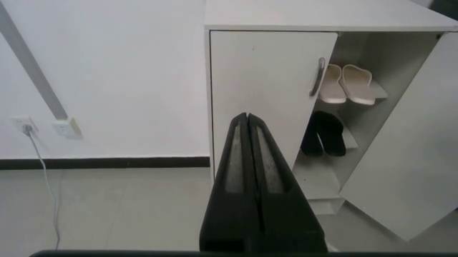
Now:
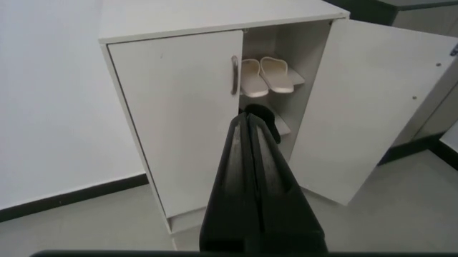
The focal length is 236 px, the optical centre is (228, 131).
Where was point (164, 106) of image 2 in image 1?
[243, 95]
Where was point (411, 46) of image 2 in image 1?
out of view
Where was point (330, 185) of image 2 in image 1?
[392, 214]
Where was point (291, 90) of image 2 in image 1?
[372, 103]
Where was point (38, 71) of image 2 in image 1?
[139, 48]
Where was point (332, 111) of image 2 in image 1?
[415, 133]
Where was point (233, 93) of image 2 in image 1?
[311, 95]
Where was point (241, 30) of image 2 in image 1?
[336, 33]
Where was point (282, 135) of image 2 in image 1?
[348, 149]
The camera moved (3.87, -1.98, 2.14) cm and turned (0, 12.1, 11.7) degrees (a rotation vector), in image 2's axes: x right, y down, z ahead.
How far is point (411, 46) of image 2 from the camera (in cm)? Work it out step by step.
Match in image 1: out of view, so can't triangulate
Depth ≈ 45.4 cm
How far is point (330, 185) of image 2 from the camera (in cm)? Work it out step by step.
Match in image 1: (392, 214)
Lens distortion: small
Corrected for the turn = (392, 214) rotated by (0, -12.1, -11.7) degrees = (338, 178)
Shift in x = 338 − 330 = 8 px, too small to triangulate
Depth ≈ 77.8 cm
